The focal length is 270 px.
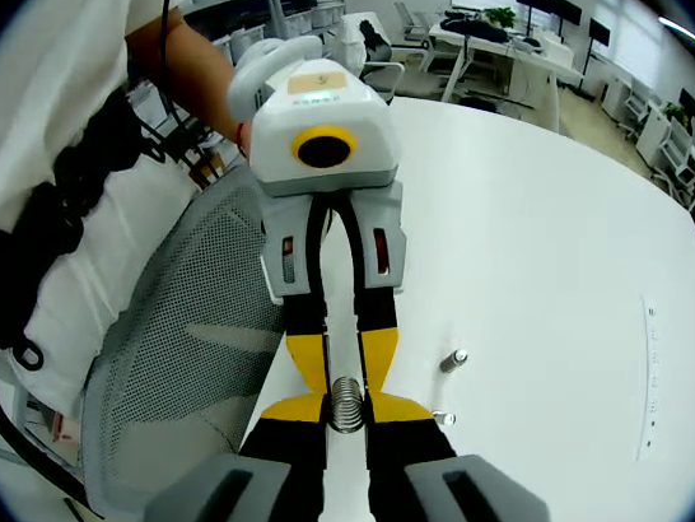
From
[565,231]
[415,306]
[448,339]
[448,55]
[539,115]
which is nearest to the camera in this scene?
[448,339]

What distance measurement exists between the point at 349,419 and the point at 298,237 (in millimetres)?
101

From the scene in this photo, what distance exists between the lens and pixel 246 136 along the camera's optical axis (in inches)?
7.30

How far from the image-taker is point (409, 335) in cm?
29.6

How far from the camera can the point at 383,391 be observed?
26.5 cm

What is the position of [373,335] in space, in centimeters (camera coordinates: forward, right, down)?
(14.2, 1.4, 4.1)

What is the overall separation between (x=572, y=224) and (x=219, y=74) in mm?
554

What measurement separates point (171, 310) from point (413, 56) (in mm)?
3943

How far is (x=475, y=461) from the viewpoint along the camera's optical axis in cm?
4.9

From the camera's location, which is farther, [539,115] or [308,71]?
[539,115]

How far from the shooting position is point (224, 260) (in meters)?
0.30

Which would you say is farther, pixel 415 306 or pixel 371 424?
pixel 415 306

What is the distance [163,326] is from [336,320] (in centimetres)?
20.5

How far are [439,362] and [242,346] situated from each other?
24.3cm

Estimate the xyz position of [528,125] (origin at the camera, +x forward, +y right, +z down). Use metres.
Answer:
(0.518, 0.473, -0.359)

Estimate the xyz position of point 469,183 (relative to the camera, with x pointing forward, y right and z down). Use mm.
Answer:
(416, 209, -134)

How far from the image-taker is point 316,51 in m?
0.11

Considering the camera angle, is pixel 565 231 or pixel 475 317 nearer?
pixel 475 317

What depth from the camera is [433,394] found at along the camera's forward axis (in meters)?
0.26

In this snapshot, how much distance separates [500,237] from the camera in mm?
351

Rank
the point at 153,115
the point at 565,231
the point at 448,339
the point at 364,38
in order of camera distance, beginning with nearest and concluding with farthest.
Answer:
the point at 448,339 → the point at 565,231 → the point at 153,115 → the point at 364,38

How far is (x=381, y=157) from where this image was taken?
121 millimetres

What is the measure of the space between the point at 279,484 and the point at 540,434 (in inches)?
12.77
